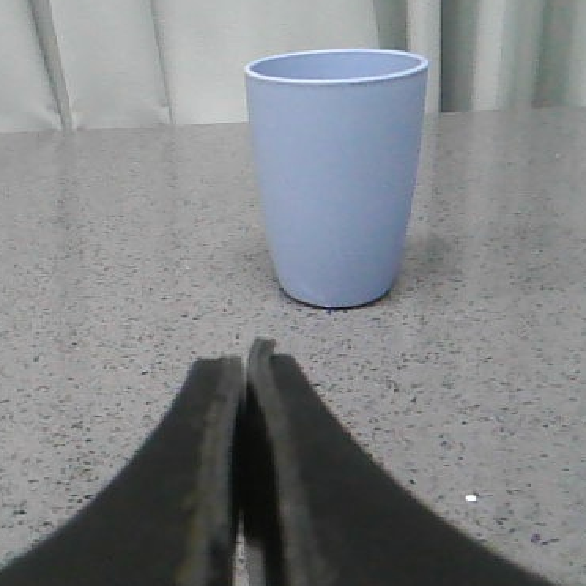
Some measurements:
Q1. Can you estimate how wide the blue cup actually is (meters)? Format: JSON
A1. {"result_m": 0.067}

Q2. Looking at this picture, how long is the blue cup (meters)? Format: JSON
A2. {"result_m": 0.121}

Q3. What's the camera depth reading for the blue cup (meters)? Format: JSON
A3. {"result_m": 0.302}

